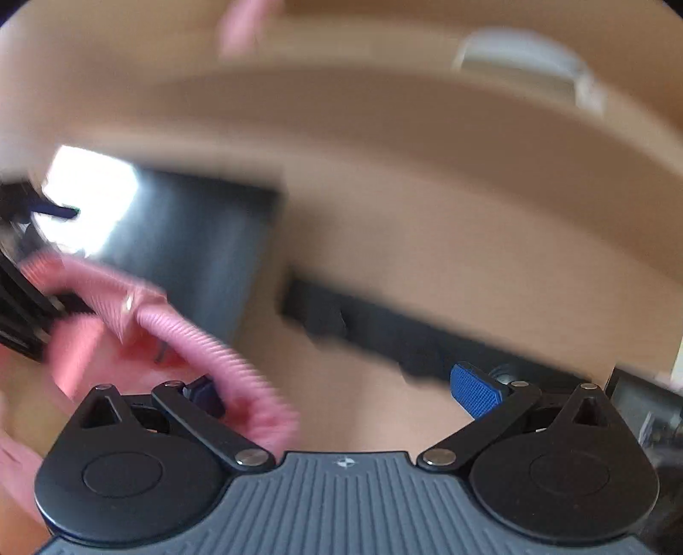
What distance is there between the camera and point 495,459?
0.172ft

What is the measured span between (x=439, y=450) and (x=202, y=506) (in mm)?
47

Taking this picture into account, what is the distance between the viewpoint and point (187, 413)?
0.07 meters

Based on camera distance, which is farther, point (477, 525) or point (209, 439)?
point (209, 439)

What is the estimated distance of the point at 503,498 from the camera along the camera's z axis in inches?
1.62

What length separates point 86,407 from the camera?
0.199 feet

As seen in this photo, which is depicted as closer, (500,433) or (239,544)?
(239,544)

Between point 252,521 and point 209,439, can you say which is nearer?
point 252,521

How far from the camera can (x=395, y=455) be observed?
0.191 ft

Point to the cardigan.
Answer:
[201,342]

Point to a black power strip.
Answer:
(384, 329)

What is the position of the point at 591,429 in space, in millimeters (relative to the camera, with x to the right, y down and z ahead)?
(58, 33, 54)

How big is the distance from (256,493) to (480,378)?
0.286ft

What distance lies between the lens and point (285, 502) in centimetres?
4.4

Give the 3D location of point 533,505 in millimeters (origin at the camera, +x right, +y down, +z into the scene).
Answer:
(31, 36, 38)

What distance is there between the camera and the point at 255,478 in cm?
5.0

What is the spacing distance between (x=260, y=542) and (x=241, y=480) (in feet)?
0.05

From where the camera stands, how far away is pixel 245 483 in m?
0.05
